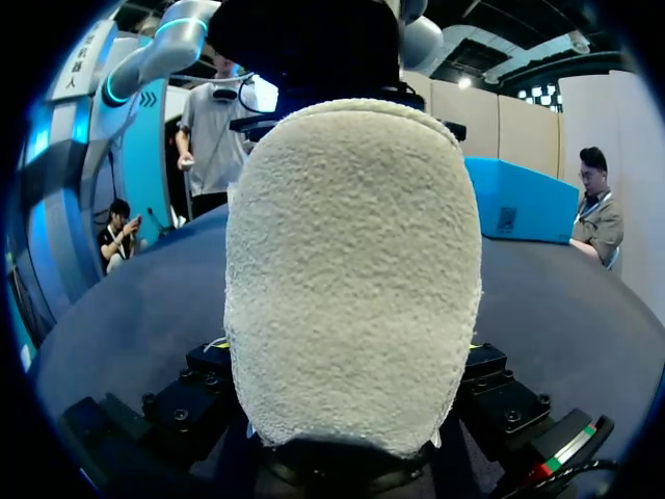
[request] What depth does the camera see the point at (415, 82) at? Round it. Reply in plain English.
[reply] The camera is separated from the point at (415, 82) by 157 cm.
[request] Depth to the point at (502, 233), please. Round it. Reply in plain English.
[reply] Seen from the camera, the point at (502, 233) lies at a depth of 33 cm.
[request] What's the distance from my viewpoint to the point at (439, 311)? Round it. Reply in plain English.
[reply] The point at (439, 311) is at a depth of 5 cm.
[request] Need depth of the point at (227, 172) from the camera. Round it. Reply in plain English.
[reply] The depth of the point at (227, 172) is 95 cm.
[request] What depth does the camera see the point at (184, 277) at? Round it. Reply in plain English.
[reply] In camera coordinates, the point at (184, 277) has a depth of 21 cm.
